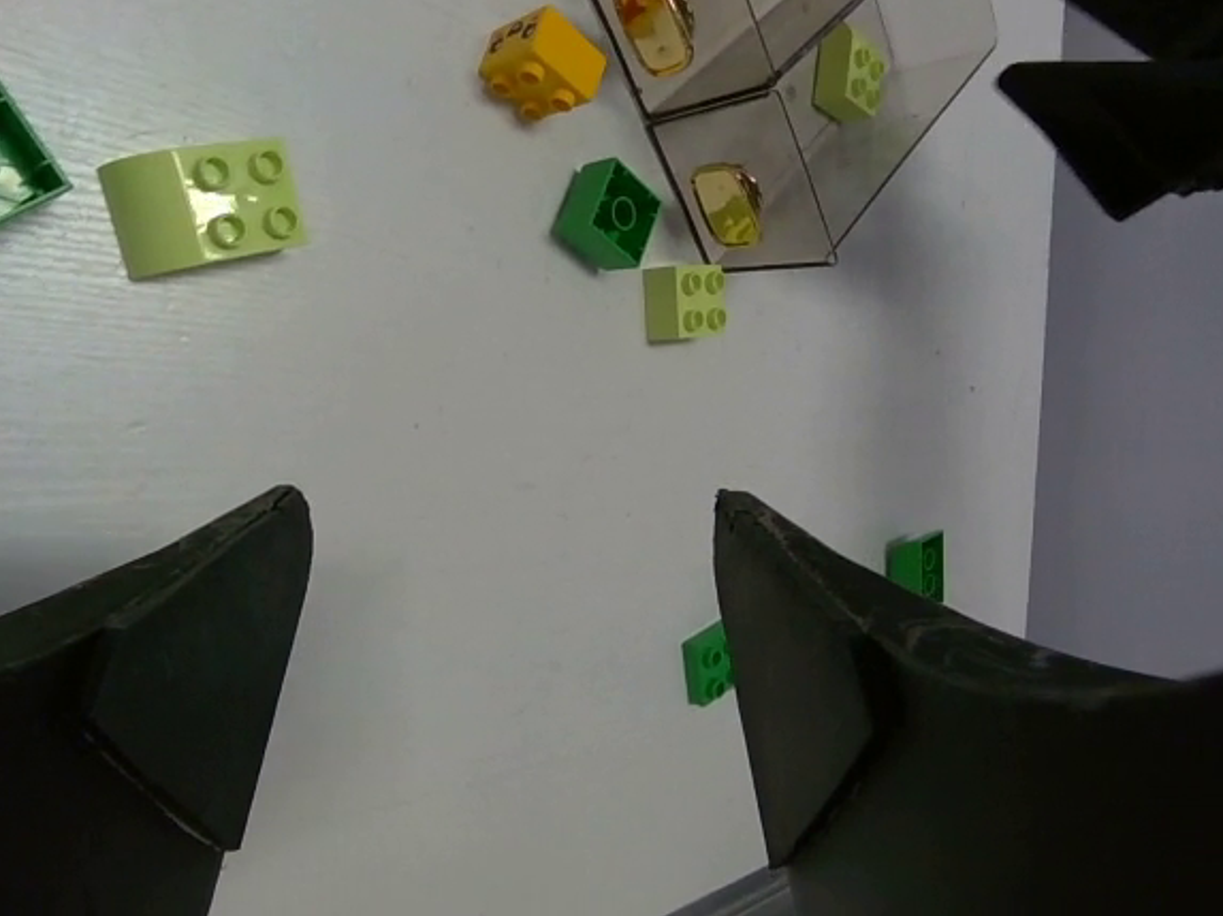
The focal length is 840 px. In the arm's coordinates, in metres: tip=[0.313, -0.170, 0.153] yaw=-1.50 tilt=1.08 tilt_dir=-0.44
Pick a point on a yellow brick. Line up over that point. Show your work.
Yellow brick: pixel (541, 60)
Going straight down, the gripper lands at: (212, 468)
Gap right in the image ≈ 0.100 m
Gap up in the image ≈ 0.140 m
Image right, in the arm's axes = (cos(yaw), sin(yaw)) = (cos(-1.50), sin(-1.50)) = (0.071, -0.997)
Image up, in the arm's axes = (-sin(yaw), cos(yaw)) = (0.997, 0.071)
Move = gap right × image right + gap up × image up = 0.100 × (0.071, -0.997) + 0.140 × (0.997, 0.071) = (0.147, -0.090) m
Target = tip + move = (0.313, -0.170) + (0.147, -0.090) = (0.460, -0.260) m
Distance to move = √(0.147² + (-0.090)²) = 0.172 m
Lined up before the move (within 0.02 m)? 0.172 ≥ 0.02, so no
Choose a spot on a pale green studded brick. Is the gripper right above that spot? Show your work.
Pale green studded brick: pixel (203, 210)
Going straight down, the gripper lands at: (212, 468)
Gap right in the image ≈ -0.011 m
Gap up in the image ≈ 0.073 m
Image right, in the arm's axes = (cos(yaw), sin(yaw)) = (cos(-1.50), sin(-1.50)) = (0.071, -0.997)
Image up, in the arm's axes = (-sin(yaw), cos(yaw)) = (0.997, 0.071)
Move = gap right × image right + gap up × image up = -0.011 × (0.071, -0.997) + 0.073 × (0.997, 0.071) = (0.072, 0.016) m
Target = tip + move = (0.313, -0.170) + (0.072, 0.016) = (0.385, -0.154) m
Distance to move = √(0.072² + 0.016²) = 0.074 m
Lined up (within 0.02 m)? 0.074 ≥ 0.02, so no
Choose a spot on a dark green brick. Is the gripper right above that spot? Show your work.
Dark green brick: pixel (609, 216)
Going straight down, the gripper lands at: (212, 468)
Gap right in the image ≈ 0.146 m
Gap up in the image ≈ 0.094 m
Image right, in the arm's axes = (cos(yaw), sin(yaw)) = (cos(-1.50), sin(-1.50)) = (0.071, -0.997)
Image up, in the arm's axes = (-sin(yaw), cos(yaw)) = (0.997, 0.071)
Move = gap right × image right + gap up × image up = 0.146 × (0.071, -0.997) + 0.094 × (0.997, 0.071) = (0.104, -0.139) m
Target = tip + move = (0.313, -0.170) + (0.104, -0.139) = (0.417, -0.309) m
Distance to move = √(0.104² + (-0.139)²) = 0.174 m
Lined up (within 0.02 m)? 0.174 ≥ 0.02, so no
